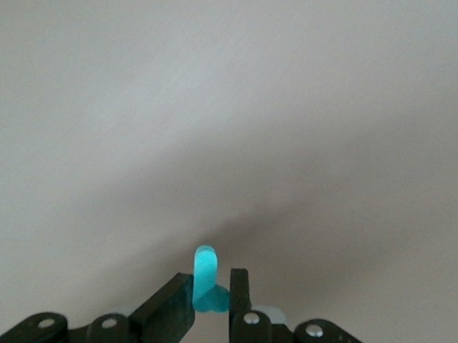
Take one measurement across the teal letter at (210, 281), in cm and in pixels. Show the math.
Real size ≈ 2.5 cm
Endpoints: (210, 310), (212, 248)
Size in pixels = sqrt((212 - 210)^2 + (310 - 248)^2) = 62 px
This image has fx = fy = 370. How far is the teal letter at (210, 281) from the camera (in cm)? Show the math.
Distance = focal length * real size / size in pixels = 370 * 2.5 / 62 = 14.9 cm
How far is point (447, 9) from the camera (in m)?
0.252
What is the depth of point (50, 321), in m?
0.113
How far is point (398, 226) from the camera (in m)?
0.259
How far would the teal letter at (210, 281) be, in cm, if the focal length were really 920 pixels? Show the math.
Distance = focal length * real size / size in pixels = 920 * 2.5 / 62 = 37.1 cm
